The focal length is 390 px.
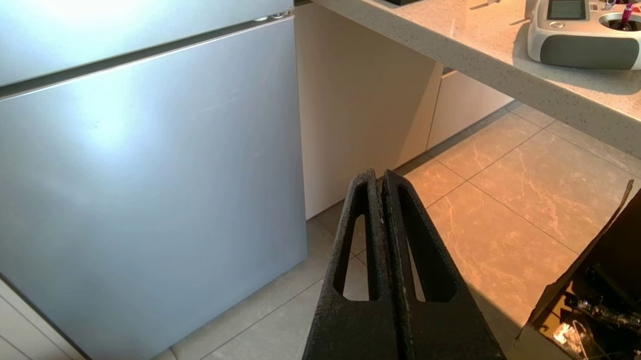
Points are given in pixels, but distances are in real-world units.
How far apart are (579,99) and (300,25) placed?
0.577m

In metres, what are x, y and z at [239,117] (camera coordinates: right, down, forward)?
(-0.158, -0.123, 0.780)

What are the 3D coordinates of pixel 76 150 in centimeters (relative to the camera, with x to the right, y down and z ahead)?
(-37.6, -4.6, 62.7)

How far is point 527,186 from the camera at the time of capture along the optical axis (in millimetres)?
1438

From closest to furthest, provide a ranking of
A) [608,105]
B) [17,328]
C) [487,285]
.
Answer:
[608,105], [17,328], [487,285]

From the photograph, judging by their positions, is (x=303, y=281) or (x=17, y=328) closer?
(x=17, y=328)

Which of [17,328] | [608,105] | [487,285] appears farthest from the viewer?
[487,285]

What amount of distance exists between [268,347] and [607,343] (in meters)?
0.921

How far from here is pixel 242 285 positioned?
42.64 inches

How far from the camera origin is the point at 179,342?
1.062 metres

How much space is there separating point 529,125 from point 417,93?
30.88 inches

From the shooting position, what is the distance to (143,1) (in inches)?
22.73

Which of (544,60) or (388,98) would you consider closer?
(544,60)

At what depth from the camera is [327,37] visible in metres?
0.897

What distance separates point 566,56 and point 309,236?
0.963m

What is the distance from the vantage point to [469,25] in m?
0.564

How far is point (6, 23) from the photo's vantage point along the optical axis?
1.654 ft

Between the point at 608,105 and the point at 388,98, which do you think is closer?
the point at 608,105

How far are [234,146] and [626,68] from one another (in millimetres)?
654

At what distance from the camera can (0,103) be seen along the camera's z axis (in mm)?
541

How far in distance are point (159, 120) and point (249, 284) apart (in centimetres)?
57.5

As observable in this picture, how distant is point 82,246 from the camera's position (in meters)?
0.722

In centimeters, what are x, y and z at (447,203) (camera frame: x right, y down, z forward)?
(46.0, 8.5, 138.6)
